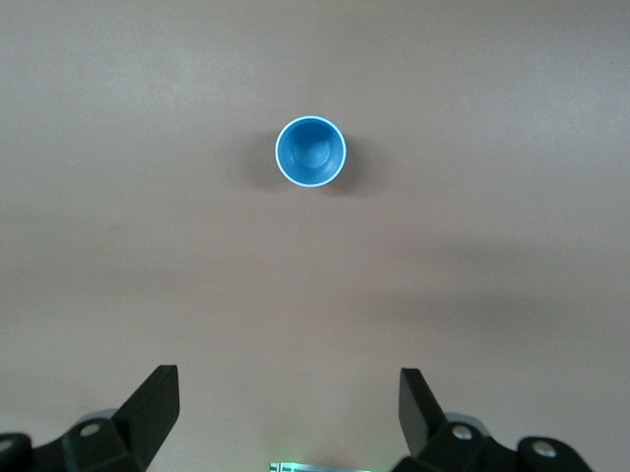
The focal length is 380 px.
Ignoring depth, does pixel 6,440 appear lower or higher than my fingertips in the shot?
Lower.
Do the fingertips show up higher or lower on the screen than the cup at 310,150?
Lower.
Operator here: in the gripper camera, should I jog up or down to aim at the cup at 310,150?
Up.
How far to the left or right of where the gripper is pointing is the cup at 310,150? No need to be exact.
Right 5 millimeters.
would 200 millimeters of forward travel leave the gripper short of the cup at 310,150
Yes.
